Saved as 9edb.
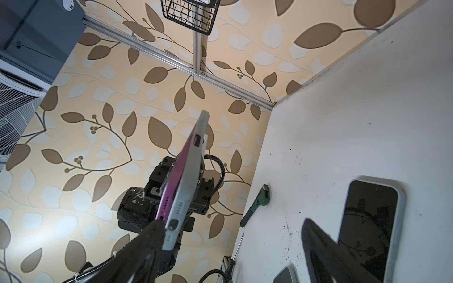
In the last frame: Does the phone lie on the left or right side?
Right
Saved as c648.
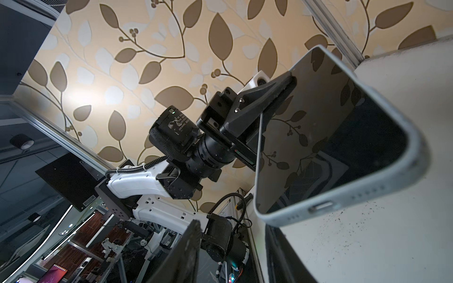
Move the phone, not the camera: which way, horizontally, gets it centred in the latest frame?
Left
